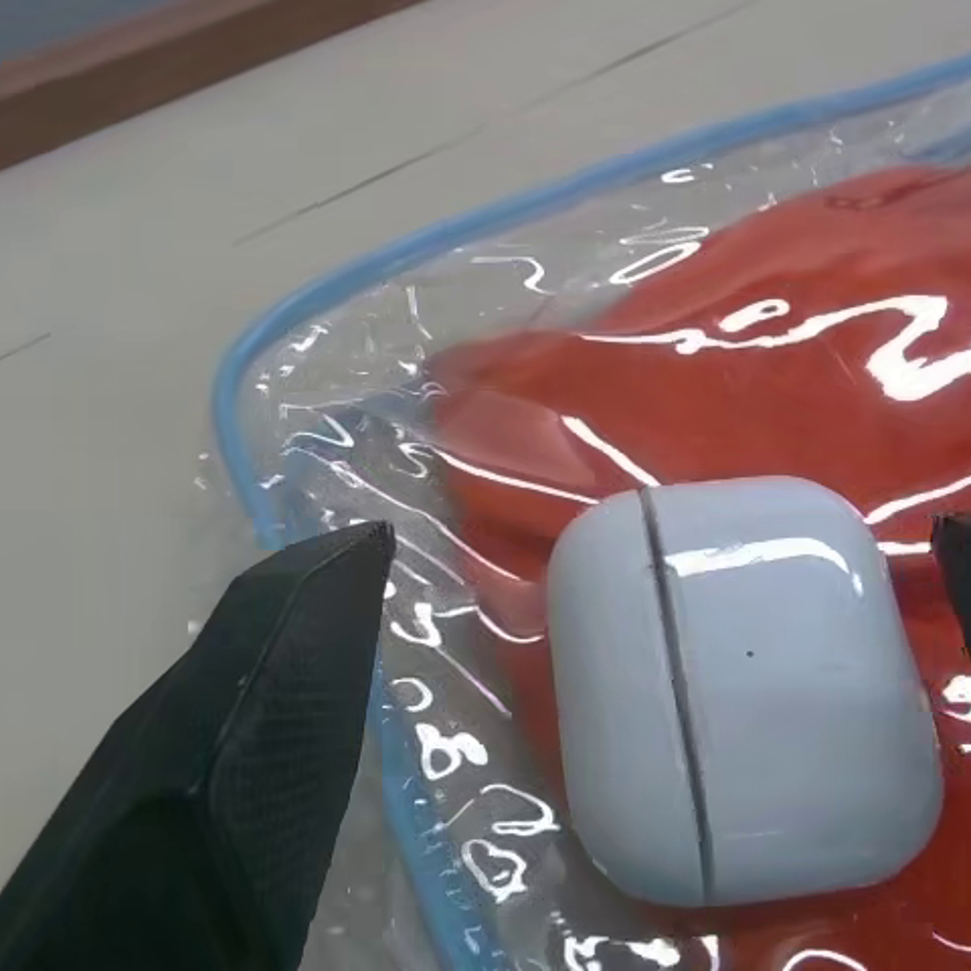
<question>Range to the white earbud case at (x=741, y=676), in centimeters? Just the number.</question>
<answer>9.3</answer>
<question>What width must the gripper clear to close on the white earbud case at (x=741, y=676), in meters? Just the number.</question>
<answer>0.044</answer>
